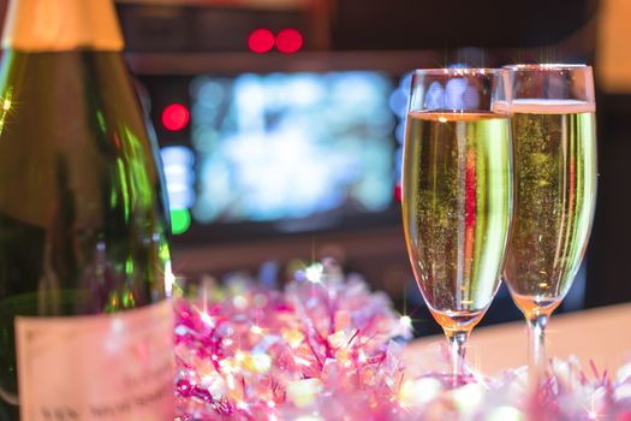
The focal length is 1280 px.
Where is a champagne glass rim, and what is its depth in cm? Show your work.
Location: (459, 71)
Edges: (412, 71), (506, 70)
Apparent size = √((506 - 412)² + (71 - 70)²) = 94 px
Real size ≈ 4.7 cm
Depth = focal length × real size / apparent size = 1280 × 4.7 / 94 = 64.0 cm
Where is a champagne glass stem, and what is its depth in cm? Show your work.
Location: (536, 345)
Edges: (536, 383), (537, 314)
Apparent size = √((537 - 536)² + (383 - 314)²) = 69 px
Real size ≈ 3.6 cm
Depth = focal length × real size / apparent size = 1280 × 3.6 / 69 = 66.8 cm
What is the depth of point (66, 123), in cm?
58.5
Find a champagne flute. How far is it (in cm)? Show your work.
Location: (549, 189)
Edges: (537, 379), (559, 66)
Apparent size = √((559 - 537)² + (379 - 66)²) = 314 px
Real size ≈ 16.5 cm
Depth = focal length × real size / apparent size = 1280 × 16.5 / 314 = 67.3 cm
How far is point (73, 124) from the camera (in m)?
0.586
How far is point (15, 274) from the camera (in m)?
0.579
